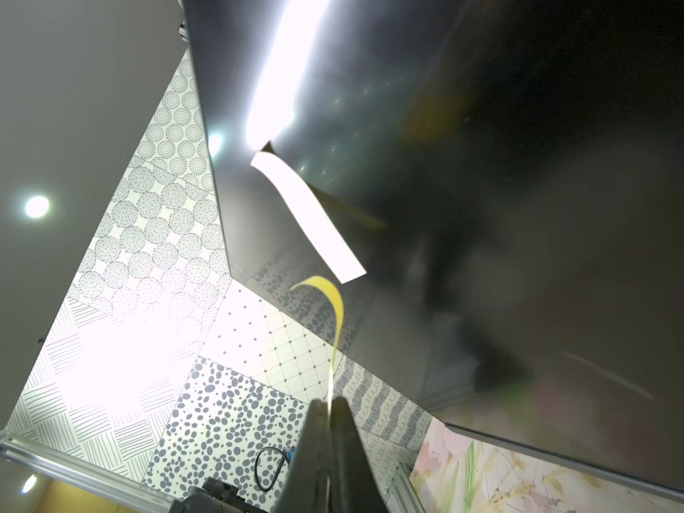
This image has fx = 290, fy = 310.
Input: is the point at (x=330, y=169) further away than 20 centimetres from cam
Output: No.
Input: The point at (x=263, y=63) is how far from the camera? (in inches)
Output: 3.8
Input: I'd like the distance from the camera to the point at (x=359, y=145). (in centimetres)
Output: 10.5
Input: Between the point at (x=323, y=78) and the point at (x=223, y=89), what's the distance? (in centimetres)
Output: 5.1
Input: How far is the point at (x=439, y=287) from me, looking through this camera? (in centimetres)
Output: 15.1
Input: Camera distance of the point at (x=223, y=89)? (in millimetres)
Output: 115
